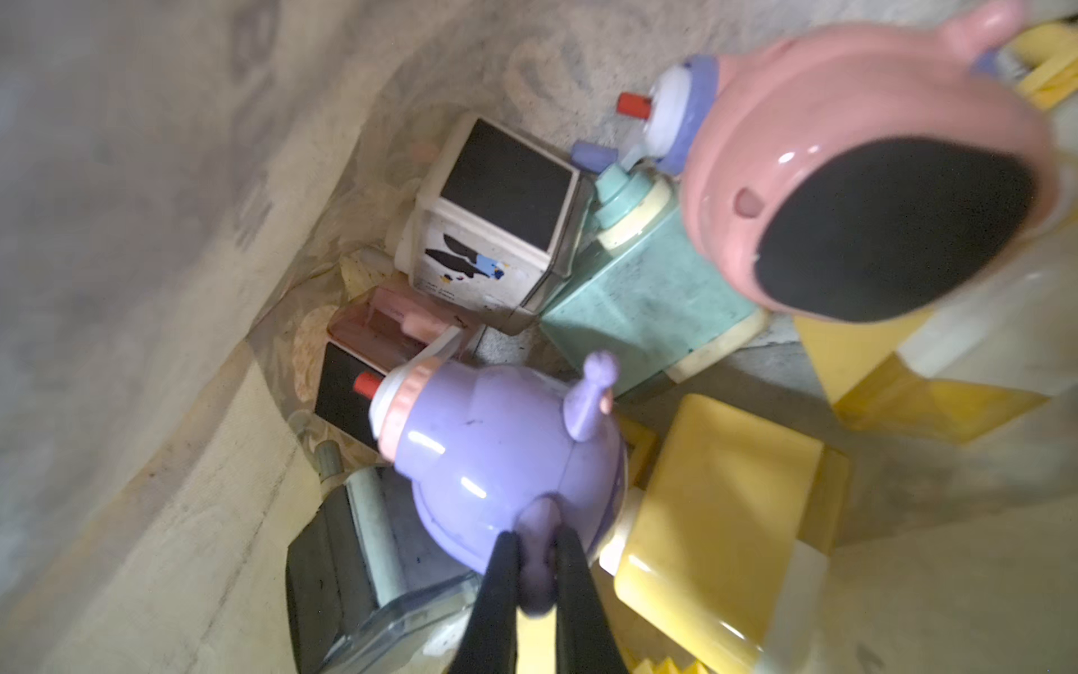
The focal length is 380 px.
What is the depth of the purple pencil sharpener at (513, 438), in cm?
10.6
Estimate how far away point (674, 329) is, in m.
0.153
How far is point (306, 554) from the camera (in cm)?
14.7
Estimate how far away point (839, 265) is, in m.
0.091
